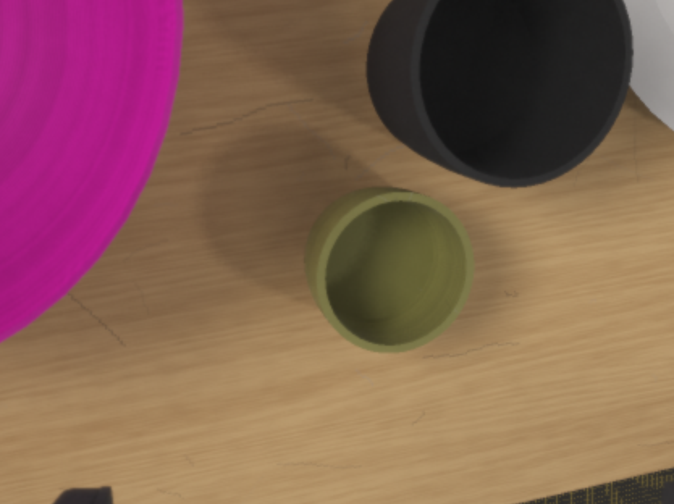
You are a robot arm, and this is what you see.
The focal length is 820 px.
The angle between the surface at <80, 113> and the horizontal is 49 deg.
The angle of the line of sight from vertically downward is 20 deg.
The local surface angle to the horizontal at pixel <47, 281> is 80 deg.
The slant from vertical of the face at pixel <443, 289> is 3 deg.
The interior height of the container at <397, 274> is 0.8 inches.
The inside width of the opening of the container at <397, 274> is 1.5 inches.
